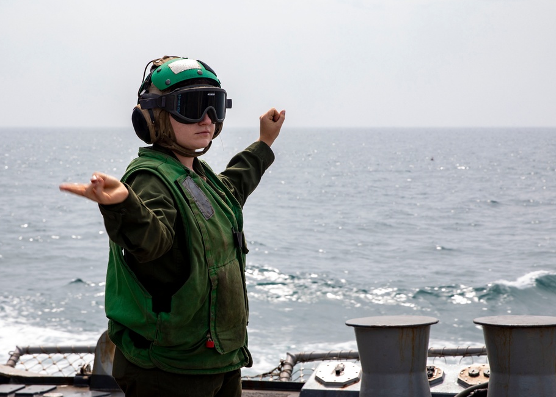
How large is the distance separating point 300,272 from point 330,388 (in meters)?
18.5

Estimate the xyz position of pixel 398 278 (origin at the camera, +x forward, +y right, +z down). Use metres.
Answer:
(22.45, 3.51, 2.32)

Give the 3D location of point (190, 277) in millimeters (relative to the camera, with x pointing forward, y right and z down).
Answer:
(2667, -302, 274)

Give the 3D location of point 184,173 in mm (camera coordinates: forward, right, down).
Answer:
(2902, -354, -96)

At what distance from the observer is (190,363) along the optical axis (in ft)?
9.02

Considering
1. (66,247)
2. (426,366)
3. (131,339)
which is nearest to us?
(131,339)

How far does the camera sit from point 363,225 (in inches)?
1375

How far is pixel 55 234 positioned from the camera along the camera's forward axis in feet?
107

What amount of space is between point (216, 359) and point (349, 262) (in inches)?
904

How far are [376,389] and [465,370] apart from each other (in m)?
1.21

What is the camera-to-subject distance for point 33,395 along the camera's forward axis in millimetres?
5746

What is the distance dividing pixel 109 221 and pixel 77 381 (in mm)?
3950

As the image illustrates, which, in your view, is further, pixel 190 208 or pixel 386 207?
pixel 386 207

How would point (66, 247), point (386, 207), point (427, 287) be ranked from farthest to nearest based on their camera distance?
1. point (386, 207)
2. point (66, 247)
3. point (427, 287)

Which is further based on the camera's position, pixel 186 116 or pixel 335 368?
pixel 335 368

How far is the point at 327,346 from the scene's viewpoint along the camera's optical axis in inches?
617

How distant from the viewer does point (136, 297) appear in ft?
8.79

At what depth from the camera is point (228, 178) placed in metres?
3.40

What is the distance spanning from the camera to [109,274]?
286cm

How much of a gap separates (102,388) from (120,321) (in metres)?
3.36

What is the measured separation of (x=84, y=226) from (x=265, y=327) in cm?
2010

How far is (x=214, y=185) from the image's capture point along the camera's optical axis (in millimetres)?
3112

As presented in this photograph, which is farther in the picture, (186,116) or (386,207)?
(386,207)
